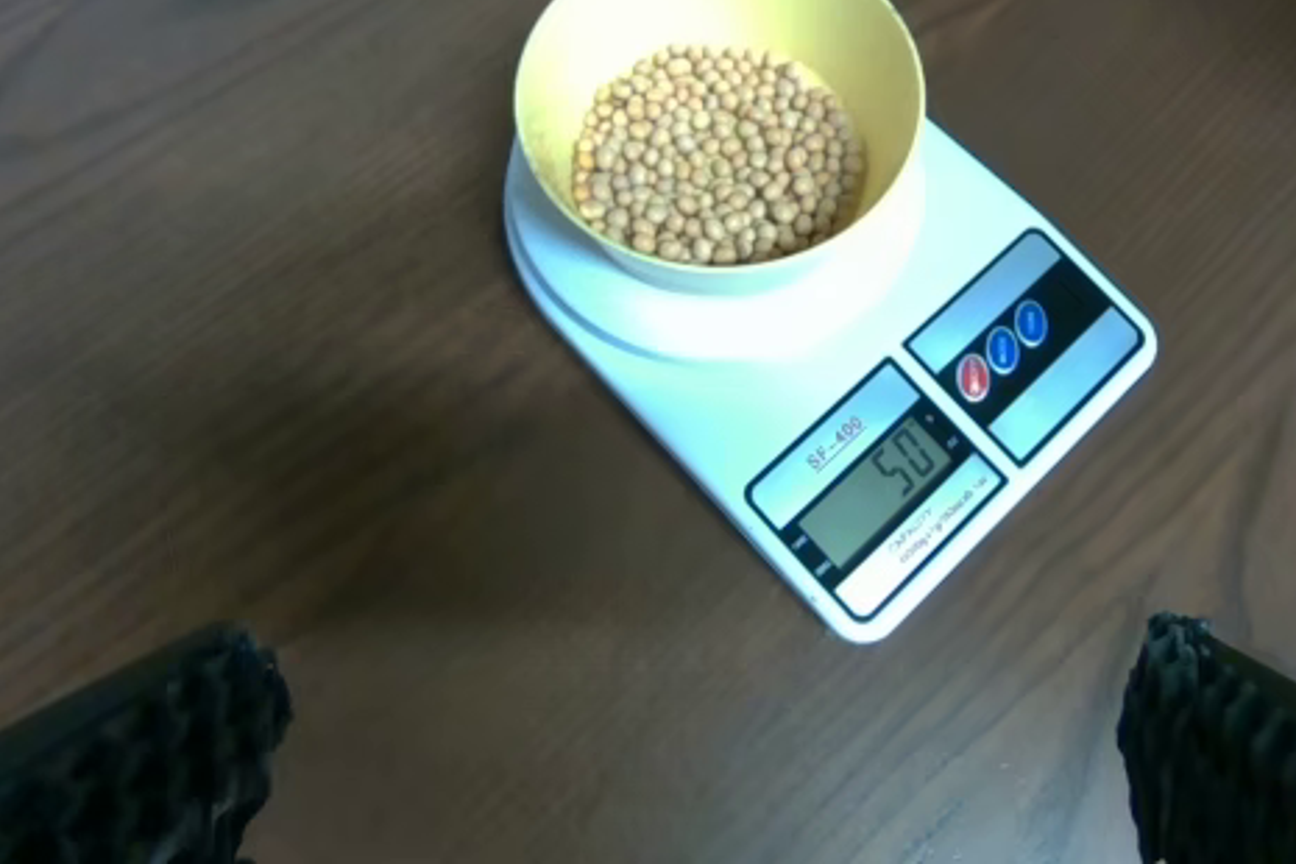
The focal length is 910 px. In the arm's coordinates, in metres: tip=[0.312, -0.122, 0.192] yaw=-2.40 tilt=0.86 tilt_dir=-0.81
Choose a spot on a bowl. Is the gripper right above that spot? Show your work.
Bowl: pixel (717, 34)
Where the gripper would land: (715, 727)
Offset right in the image ≈ 0.000 m
Offset up in the image ≈ 0.220 m
Image right, in the arm's axes = (cos(yaw), sin(yaw)) = (cos(-2.40), sin(-2.40)) = (-0.737, -0.675)
Image up, in the arm's axes = (-sin(yaw), cos(yaw)) = (0.675, -0.737)
Move = offset right × image right + offset up × image up = 0.000 × (-0.737, -0.675) + 0.220 × (0.675, -0.737) = (0.149, -0.162) m
Target = tip + move = (0.312, -0.122) + (0.149, -0.162) = (0.461, -0.284) m
Length of the move = √(0.149² + (-0.162)²) = 0.220 m
Lined up (within 0.02 m)? 0.220 ≥ 0.02, so no
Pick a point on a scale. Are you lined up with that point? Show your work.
Scale: pixel (1080, 346)
Where the gripper would land: (715, 727)
Offset right in the image ≈ 0.121 m
Offset up in the image ≈ 0.119 m
Image right, in the arm's axes = (cos(yaw), sin(yaw)) = (cos(-2.40), sin(-2.40)) = (-0.737, -0.675)
Image up, in the arm's axes = (-sin(yaw), cos(yaw)) = (0.675, -0.737)
Move = offset right × image right + offset up × image up = 0.121 × (-0.737, -0.675) + 0.119 × (0.675, -0.737) = (-0.009, -0.169) m
Target = tip + move = (0.312, -0.122) + (-0.009, -0.169) = (0.303, -0.291) m
Length of the move = √((-0.009)² + (-0.169)²) = 0.169 m
Lined up (within 0.02 m)? 0.169 ≥ 0.02, so no
